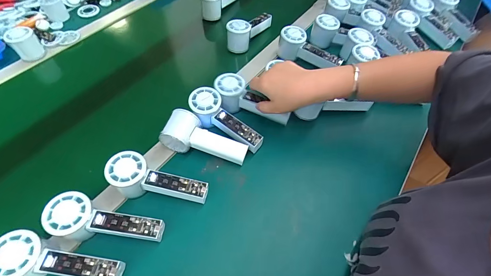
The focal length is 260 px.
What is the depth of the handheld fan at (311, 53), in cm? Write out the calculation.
Endpoints: (278, 45), (343, 60)
True size ≈ 15.2 cm
Size in the image = √((343 − 278)² + (60 − 45)²) = 67 px
Distance = focal length × true size ÷ size in the image = 260 × 15.2 ÷ 67 = 59.0 cm
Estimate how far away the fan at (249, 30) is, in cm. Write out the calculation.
Endpoints: (225, 26), (270, 26)
True size ≈ 11.2 cm
Size in the image = 270 − 225 = 45 px
Distance = focal length × true size ÷ size in the image = 260 × 11.2 ÷ 45 = 64.7 cm
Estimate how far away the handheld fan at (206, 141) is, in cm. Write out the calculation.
Endpoints: (167, 122), (241, 165)
True size ≈ 15.1 cm
Size in the image = √((241 − 167)² + (165 − 122)²) = 86 px
Distance = focal length × true size ÷ size in the image = 260 × 15.1 ÷ 86 = 45.7 cm
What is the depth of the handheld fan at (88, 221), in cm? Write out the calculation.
Endpoints: (43, 208), (163, 234)
True size ≈ 17.6 cm
Size in the image = √((163 − 43)² + (234 − 208)²) = 123 px
Distance = focal length × true size ÷ size in the image = 260 × 17.6 ÷ 123 = 37.2 cm
